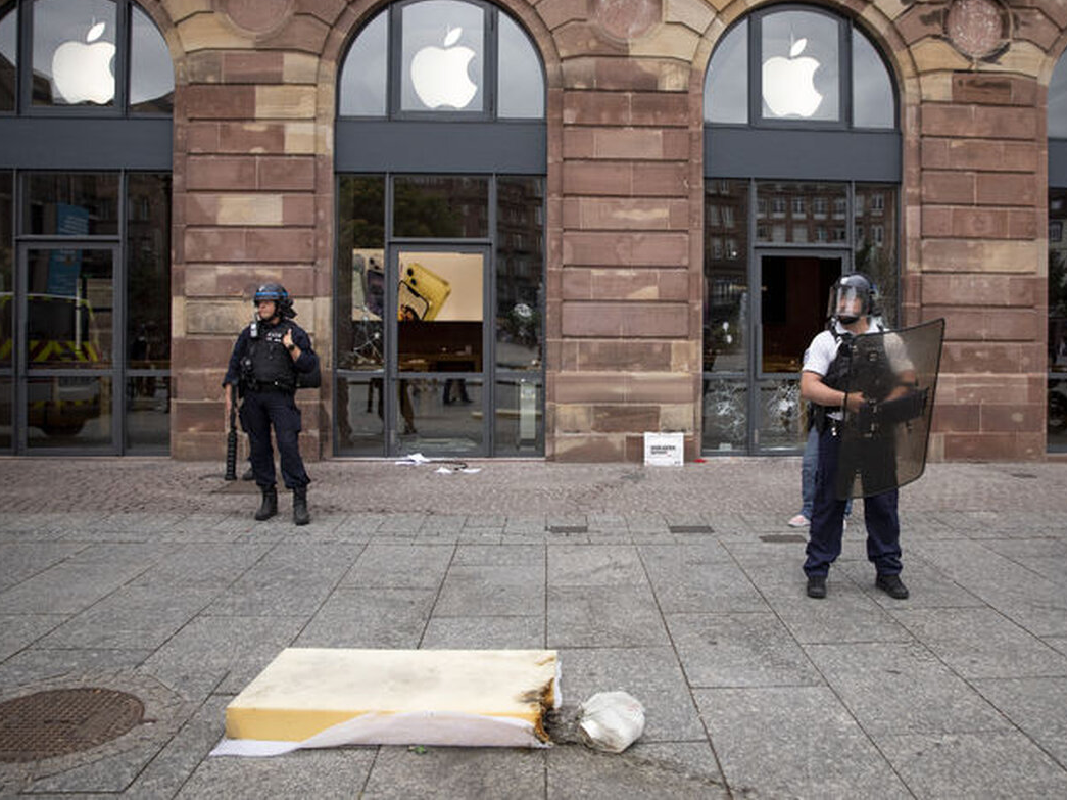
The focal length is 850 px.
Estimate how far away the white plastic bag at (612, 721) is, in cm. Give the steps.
Endpoints: (578, 721), (646, 721)
True span ≈ 28.0 cm
Apparent span = 646 - 578 = 68 px
Distance from the camera = focal length × true span / apparent span = 850 × 28.0 / 68 = 350.0 cm
